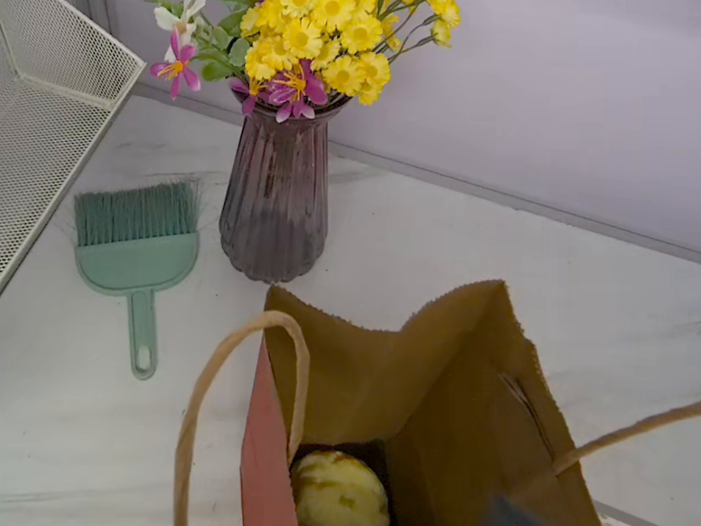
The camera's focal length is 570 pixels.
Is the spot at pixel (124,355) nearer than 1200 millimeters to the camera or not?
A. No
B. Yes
B. Yes
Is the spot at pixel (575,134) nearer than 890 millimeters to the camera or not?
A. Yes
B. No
A. Yes
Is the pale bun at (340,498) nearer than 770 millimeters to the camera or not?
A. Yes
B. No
A. Yes
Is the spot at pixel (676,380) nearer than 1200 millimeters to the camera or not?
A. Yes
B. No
A. Yes
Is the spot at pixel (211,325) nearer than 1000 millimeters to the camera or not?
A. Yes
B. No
A. Yes
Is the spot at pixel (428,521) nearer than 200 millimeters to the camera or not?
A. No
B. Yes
A. No
